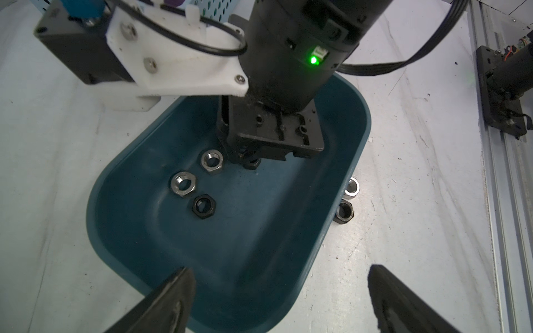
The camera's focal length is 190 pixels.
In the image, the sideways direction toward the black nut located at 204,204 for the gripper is left.
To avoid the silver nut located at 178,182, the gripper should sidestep right.
